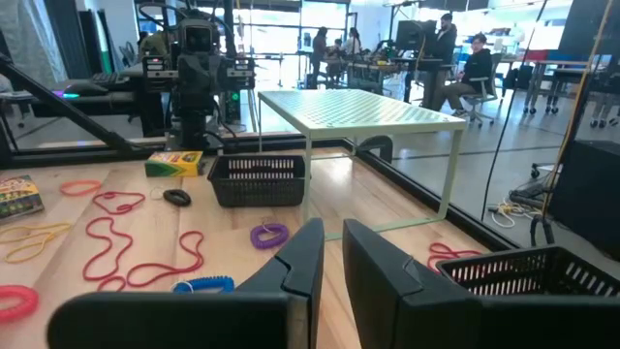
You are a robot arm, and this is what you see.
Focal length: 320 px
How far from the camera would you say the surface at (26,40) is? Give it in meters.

~2.819 meters.

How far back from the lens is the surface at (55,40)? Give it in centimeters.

~290.1 centimeters.

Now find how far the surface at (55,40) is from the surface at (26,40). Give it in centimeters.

~21.2 centimeters.

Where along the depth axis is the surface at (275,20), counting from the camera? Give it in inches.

~147.7 inches.

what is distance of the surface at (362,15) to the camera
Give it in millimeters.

~3998 millimeters.

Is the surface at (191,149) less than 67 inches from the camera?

Yes.

